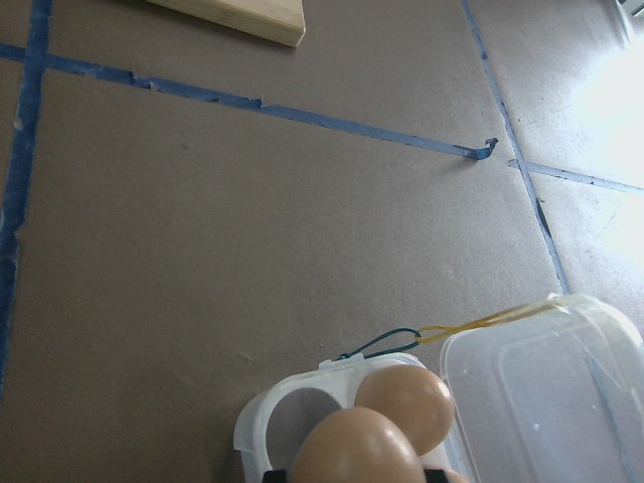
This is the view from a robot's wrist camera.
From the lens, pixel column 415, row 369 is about 23 centimeters away.
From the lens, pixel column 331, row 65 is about 37 centimeters away.
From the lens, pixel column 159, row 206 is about 25 centimeters away.
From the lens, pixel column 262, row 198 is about 29 centimeters away.
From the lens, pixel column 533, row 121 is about 50 centimeters away.
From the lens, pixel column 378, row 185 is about 34 centimeters away.
